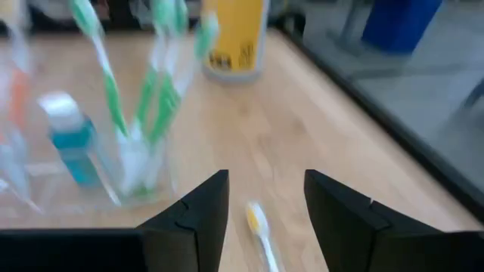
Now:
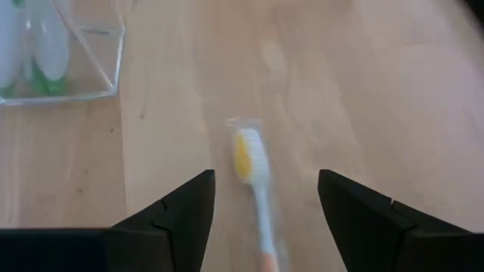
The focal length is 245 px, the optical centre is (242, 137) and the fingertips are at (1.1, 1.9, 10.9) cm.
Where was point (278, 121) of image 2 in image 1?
[271, 198]
